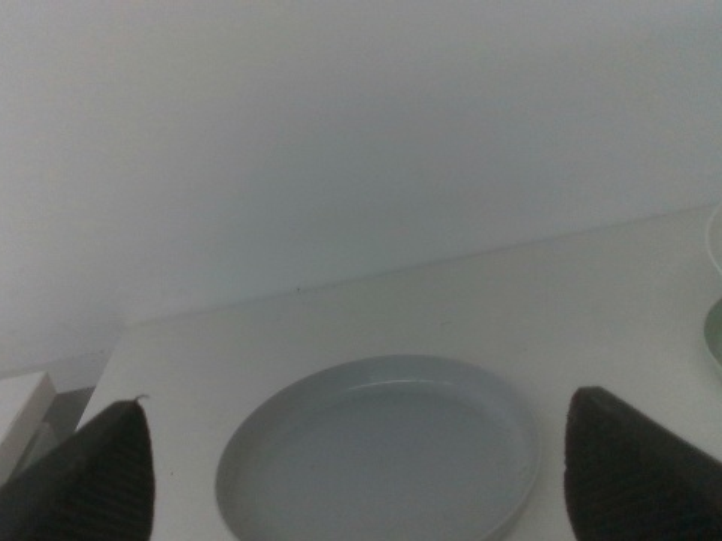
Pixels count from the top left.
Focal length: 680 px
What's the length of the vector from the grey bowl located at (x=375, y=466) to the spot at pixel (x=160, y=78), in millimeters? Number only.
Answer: 364
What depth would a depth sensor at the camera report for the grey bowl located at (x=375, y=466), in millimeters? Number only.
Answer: 405
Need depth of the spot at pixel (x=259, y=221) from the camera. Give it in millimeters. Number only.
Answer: 623
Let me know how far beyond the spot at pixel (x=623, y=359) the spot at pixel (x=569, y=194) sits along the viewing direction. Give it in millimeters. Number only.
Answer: 185
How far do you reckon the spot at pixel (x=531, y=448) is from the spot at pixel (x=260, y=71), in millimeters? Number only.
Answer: 369
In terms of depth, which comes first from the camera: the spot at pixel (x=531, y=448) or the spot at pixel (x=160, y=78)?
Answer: spot at pixel (x=531, y=448)
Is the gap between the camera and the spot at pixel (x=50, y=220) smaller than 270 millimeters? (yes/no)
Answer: no
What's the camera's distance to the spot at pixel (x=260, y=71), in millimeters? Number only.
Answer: 570
